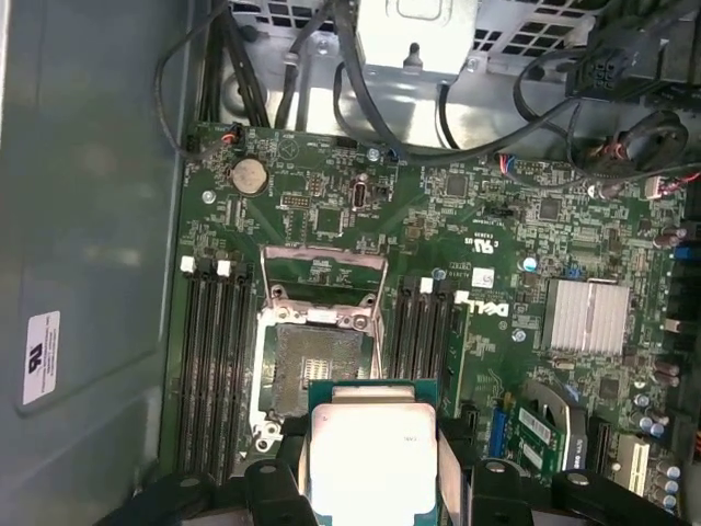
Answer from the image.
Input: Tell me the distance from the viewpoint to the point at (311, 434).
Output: 0.141 m or so.
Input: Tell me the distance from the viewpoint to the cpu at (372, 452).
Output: 0.142 m or so.
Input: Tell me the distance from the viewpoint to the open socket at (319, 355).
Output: 0.262 m or so.
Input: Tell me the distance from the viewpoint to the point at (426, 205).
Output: 0.264 m or so.
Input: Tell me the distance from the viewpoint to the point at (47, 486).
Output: 0.166 m or so.
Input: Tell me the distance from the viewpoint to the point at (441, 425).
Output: 0.138 m or so.
